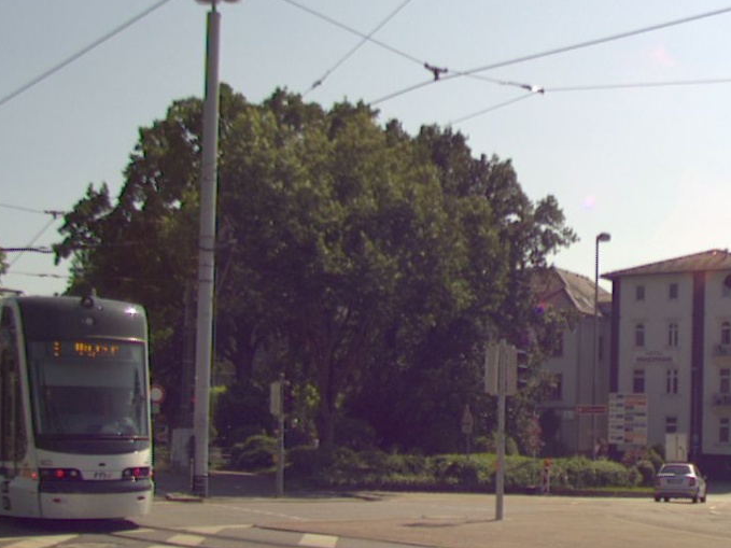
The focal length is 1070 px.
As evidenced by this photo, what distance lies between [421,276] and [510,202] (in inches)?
1087

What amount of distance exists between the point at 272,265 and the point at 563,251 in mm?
31154

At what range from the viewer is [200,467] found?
2724 centimetres

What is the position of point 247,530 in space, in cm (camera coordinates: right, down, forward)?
(-208, 439, 1891)

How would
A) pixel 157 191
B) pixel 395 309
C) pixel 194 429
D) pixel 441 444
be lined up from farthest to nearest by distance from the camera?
pixel 157 191
pixel 441 444
pixel 395 309
pixel 194 429

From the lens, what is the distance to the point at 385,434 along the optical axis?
194ft

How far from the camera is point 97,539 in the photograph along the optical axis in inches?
647

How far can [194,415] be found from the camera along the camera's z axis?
90.5ft

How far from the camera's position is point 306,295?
36.2 metres

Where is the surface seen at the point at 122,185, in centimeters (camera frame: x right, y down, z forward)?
(-1375, -474, 6458)

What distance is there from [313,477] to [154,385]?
20.8 meters

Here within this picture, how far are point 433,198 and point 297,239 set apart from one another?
8.00 meters

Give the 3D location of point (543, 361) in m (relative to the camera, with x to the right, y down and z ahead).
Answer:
(10.02, 4.72, 59.63)

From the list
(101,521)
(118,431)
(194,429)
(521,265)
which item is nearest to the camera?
(101,521)

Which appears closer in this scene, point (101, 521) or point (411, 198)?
point (101, 521)

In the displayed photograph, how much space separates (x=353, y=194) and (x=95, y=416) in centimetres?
2365

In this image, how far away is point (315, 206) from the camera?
1389 inches

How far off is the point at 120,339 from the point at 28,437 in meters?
1.96

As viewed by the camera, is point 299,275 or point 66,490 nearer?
point 66,490

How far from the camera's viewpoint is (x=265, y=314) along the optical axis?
117 ft

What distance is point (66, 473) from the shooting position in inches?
621

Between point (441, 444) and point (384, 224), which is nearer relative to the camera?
point (384, 224)

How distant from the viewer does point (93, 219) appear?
5704cm
